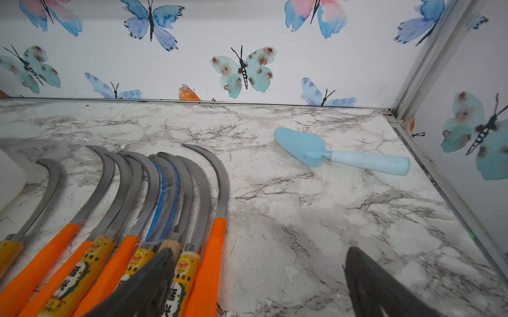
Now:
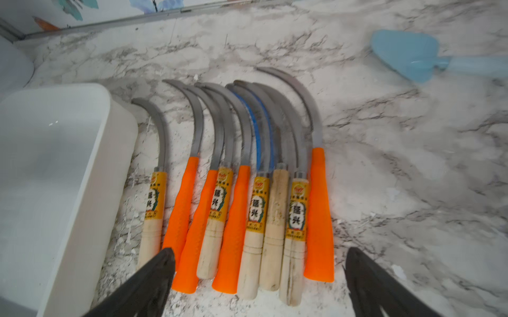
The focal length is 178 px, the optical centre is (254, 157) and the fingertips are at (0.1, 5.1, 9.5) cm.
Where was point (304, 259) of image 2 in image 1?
out of view
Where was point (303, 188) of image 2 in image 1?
[188, 263]
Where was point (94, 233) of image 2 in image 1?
out of view
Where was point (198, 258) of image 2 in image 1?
out of view
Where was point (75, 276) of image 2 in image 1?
out of view
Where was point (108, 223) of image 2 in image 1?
out of view
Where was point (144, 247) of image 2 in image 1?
out of view
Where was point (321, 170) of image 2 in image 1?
[218, 243]
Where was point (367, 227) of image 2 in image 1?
out of view
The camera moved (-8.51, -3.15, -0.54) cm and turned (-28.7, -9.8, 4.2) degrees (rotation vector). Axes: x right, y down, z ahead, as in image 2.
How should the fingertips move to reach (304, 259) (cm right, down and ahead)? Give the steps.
In image 1: out of view, so can't triangulate
Estimated depth ≈ 19.4 cm
Right of the camera ≈ 5.4 cm
Down from the camera ≈ 10.4 cm
From the fingertips = (right, down, depth) - fingertips = (5.4, 10.4, 19.4) - (0.1, 5.1, 9.5) = (5.3, 5.3, 9.9) cm
If I closed now, would that point be between the fingertips? no
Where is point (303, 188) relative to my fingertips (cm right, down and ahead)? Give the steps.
In image 1: (188, 263)
Lens distortion: small
Without the rotation = (188, 263) rotated by (28.7, 9.8, -4.2) degrees = (232, 164)
Disparity in x = 232 - 303 = -71 px
Pixels from centre = 232 - 254 = -22 px
Depth = (focal length × move right - pixels from centre × move ahead) / disparity = (178 × (-8.51) - (-22) × (-0.54)) / (-71) = (-1514.78 - 11.88) / (-71) = -1526.66 / (-71) = 21.5 cm
Right of the camera ≈ 5.8 cm
Down from the camera ≈ 3.4 cm
From the fingertips = (right, down, depth) - fingertips = (5.8, 3.4, 21.5) - (0.1, 5.1, 9.5) = (5.7, -1.7, 12.0) cm
If I closed now, would that point be between the fingertips? no
